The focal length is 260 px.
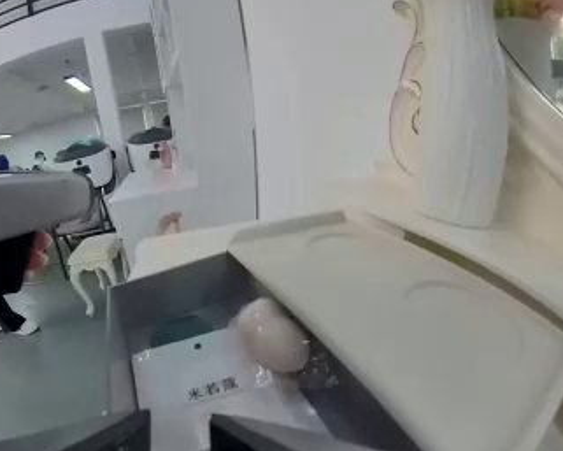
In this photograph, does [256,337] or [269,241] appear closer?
[256,337]

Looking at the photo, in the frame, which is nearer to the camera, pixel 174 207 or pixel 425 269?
pixel 425 269

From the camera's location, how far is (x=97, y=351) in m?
1.008

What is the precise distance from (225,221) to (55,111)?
10.927 ft

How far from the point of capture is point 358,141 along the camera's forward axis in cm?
51.5

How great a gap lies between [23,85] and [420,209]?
421.1 cm

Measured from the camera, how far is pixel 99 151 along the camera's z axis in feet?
6.423

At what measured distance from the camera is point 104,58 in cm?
238.8

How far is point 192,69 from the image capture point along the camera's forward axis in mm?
899

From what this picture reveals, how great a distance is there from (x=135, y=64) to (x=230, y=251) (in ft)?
11.608

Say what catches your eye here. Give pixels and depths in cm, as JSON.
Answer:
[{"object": "white packet", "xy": [195, 376], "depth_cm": 16.4}, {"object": "open drawer", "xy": [163, 300], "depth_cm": 21.8}]

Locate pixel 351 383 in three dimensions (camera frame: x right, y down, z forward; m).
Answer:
(0.045, 0.085, 0.139)

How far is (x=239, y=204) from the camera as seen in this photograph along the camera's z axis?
1125 millimetres

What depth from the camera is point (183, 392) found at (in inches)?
5.92

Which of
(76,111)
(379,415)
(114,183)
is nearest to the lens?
(379,415)

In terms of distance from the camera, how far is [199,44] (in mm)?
884

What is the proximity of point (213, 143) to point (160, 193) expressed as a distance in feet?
0.925

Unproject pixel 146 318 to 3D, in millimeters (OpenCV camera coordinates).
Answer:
(-121, 84, 210)
